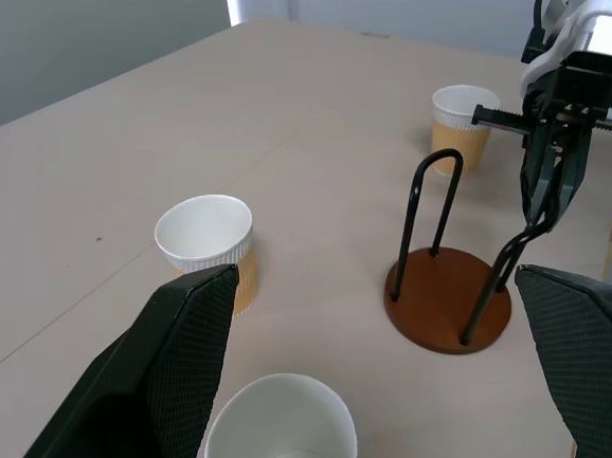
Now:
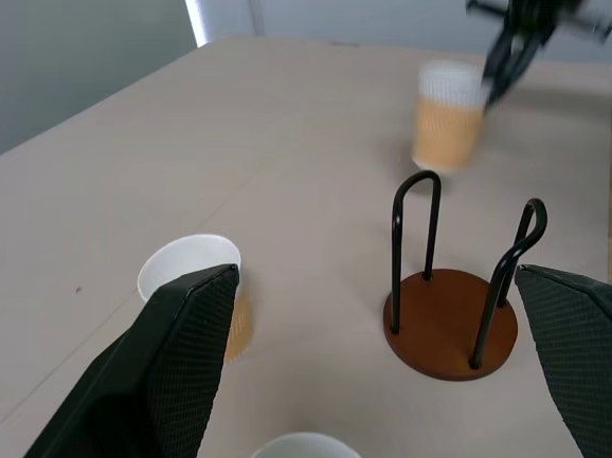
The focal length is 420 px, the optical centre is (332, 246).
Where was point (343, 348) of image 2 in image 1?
[342, 314]
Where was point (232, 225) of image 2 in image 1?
[249, 193]
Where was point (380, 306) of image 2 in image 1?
[383, 276]
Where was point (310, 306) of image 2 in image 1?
[316, 273]
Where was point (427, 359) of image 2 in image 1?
[420, 330]
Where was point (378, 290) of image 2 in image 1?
[383, 261]
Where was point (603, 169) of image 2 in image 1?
out of view
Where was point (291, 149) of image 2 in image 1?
[313, 129]
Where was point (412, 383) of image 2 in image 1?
[404, 351]
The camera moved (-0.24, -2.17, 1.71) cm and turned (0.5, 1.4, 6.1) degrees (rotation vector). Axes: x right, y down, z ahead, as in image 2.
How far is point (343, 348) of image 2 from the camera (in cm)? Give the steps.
Match in image 1: (342, 314)
Lens distortion: small
With the camera's turn undone = (342, 314) rotated by (-0.5, -1.4, -6.1) degrees = (339, 317)
Disparity in y = 317 - 348 = -31 px
Pixels from centre = 317 - 246 = 71 px
Depth = (focal length * move down - pixels from centre * move ahead) / disparity = (420 * (-2.17) - 71 * 1.71) / (-31) = (-911.4 - 121.41) / (-31) = -1032.81 / (-31) = 33.3 cm
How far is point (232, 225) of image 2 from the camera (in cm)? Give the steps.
Match in image 1: (249, 193)
Lens distortion: small
With the camera's turn undone = (249, 193) rotated by (-0.5, -1.4, -6.1) degrees = (233, 206)
Disparity in y = 206 - 225 = -19 px
Pixels from centre = 206 - 246 = -40 px
Depth = (focal length * move down - pixels from centre * move ahead) / disparity = (420 * (-2.17) - (-40) * 1.71) / (-19) = (-911.4 - (-68.4)) / (-19) = -843 / (-19) = 44.4 cm
